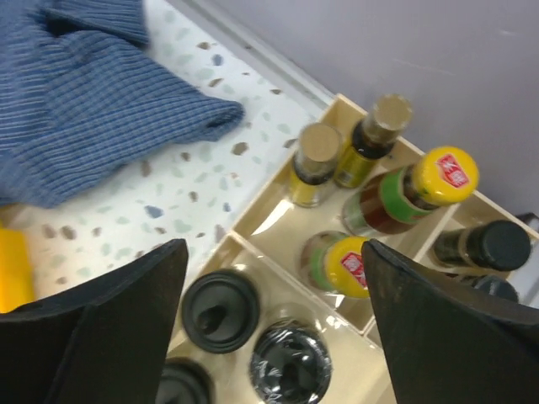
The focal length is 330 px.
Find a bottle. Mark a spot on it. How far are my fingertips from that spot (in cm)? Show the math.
Where the fingertips would meet: pixel (273, 247), depth ≈ 14.9 cm
Bottle: pixel (375, 135), depth ≈ 24.0 cm
Ahead = object depth − fingertip depth = 24.0 − 14.9 = 9.1 cm
Right of the fingertips ≈ 7.3 cm
Down from the fingertips ≈ -7.0 cm
Distance = √(ahead² + right² + down²) = √(9.1² + 7.3² + (-7.0)²) = 13.6 cm
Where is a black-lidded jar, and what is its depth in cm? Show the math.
Pixel: (498, 246)
Edge pixels: (480, 267), (484, 224)
Size in the image = √((484 − 480)² + (267 − 224)²) = 43 px
Actual size ≈ 3.6 cm
Depth = focal length × actual size ÷ size in the image = 330 × 3.6 ÷ 43 = 27.6 cm
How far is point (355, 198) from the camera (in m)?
0.306
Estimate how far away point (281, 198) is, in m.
0.373
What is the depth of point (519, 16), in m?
0.207
